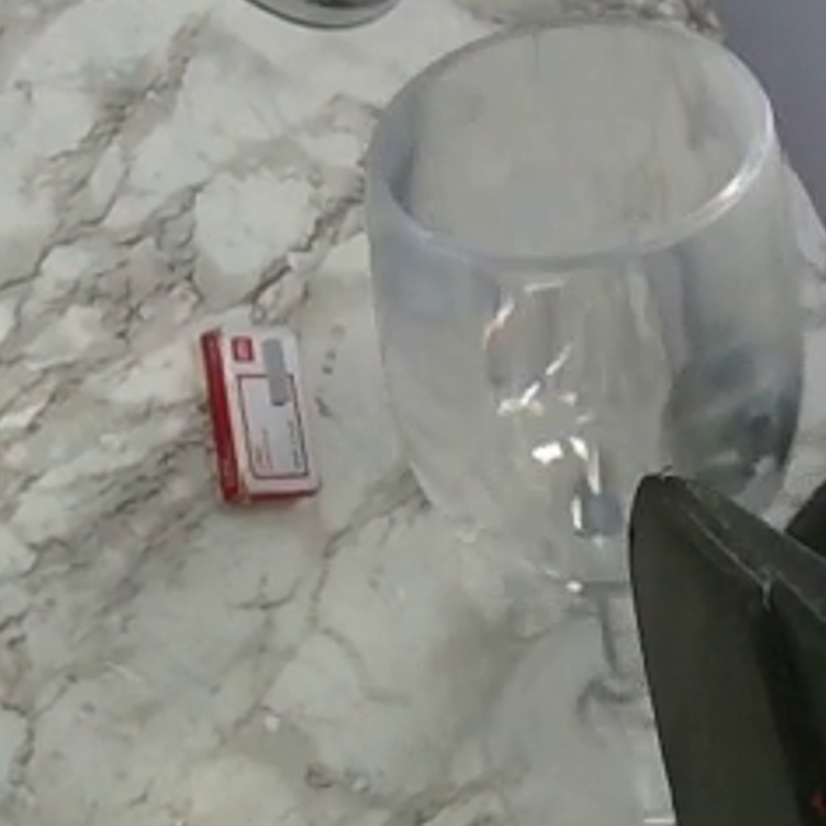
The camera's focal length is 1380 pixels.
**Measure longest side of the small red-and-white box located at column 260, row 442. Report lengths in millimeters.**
Looks like 69 mm.

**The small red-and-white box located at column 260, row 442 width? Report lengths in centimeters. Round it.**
About 4 cm.

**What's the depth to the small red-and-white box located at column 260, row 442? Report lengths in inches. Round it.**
21 in or so.

